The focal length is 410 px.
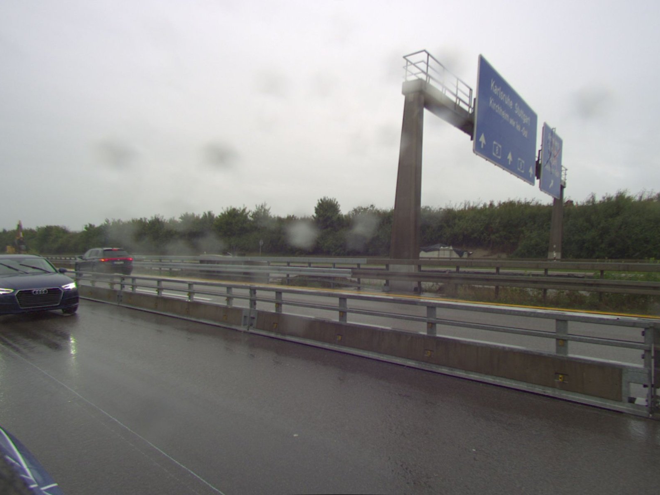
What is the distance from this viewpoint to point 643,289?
946cm

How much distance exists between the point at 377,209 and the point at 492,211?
1387cm

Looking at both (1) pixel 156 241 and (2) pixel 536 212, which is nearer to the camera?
(2) pixel 536 212

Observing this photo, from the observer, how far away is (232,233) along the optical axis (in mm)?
64183

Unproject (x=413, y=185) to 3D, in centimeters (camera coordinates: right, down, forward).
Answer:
(310, -224, 1512)

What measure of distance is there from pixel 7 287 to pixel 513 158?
21.6m

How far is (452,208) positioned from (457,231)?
17.8 feet

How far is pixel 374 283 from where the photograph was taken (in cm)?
1667

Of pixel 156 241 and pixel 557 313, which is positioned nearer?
pixel 557 313

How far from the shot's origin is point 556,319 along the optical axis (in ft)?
27.2

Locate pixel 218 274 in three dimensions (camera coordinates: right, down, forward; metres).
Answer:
(-5.85, 1.41, 21.80)

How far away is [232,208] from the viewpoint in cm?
6621

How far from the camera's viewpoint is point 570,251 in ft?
107

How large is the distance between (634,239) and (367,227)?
26.2m

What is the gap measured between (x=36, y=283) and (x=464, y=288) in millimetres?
11969

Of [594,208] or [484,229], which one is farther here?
[484,229]

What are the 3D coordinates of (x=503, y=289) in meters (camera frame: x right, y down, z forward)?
(5.10, 1.21, 12.00)

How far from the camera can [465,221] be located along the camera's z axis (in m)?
40.8

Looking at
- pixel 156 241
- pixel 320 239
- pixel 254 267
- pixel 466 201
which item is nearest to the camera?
pixel 254 267

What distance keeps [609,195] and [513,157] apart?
18569 mm

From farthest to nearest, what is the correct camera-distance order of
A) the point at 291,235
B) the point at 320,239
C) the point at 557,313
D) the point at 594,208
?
the point at 291,235
the point at 320,239
the point at 594,208
the point at 557,313

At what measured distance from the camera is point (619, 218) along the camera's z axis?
102ft

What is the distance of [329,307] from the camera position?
1071 centimetres
